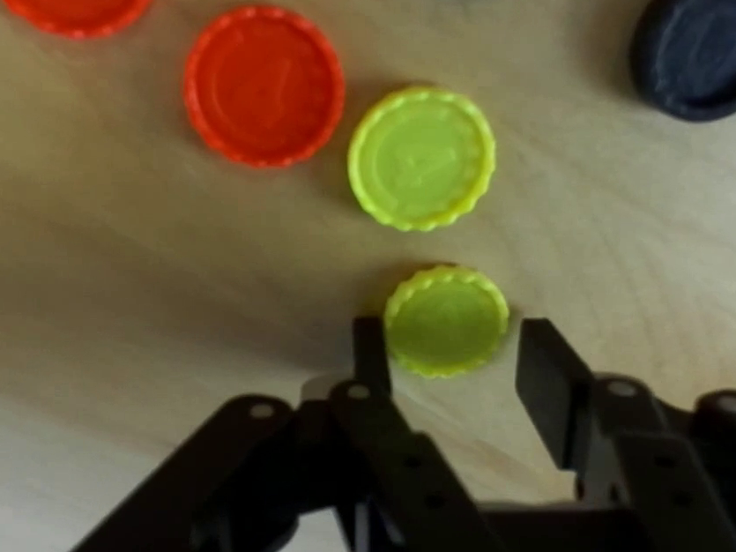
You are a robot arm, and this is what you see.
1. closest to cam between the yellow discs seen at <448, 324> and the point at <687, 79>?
the point at <687, 79>
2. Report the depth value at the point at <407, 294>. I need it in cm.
16.0 centimetres
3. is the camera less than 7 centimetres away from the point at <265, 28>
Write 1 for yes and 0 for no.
0
